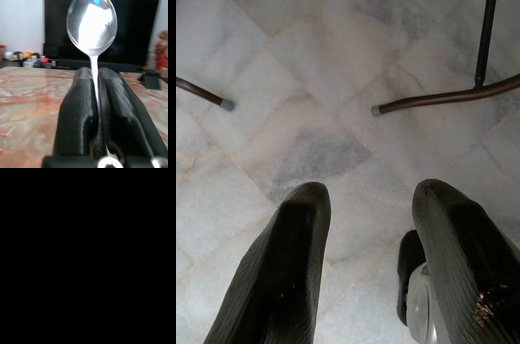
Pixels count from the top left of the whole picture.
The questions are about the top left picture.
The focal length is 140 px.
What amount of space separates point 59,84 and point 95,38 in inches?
17.25

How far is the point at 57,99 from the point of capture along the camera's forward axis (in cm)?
42.5

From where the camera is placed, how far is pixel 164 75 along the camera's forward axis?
1191 mm

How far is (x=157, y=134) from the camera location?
69 mm

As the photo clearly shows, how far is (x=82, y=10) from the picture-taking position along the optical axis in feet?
0.375

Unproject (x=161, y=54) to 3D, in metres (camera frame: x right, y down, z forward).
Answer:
(0.640, -0.249, 1.220)

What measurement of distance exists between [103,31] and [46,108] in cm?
29.7

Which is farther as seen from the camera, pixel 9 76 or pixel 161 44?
pixel 161 44

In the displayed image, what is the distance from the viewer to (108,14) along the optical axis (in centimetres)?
11.5

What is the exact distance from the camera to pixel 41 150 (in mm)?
241

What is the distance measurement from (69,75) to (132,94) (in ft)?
1.982

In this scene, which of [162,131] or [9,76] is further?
[9,76]

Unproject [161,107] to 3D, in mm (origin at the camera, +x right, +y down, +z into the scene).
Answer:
(218, 68, 415)

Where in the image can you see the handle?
(95, 75)

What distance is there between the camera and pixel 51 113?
351 millimetres

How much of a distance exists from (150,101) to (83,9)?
40.8 cm

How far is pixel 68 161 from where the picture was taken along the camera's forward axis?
55 mm
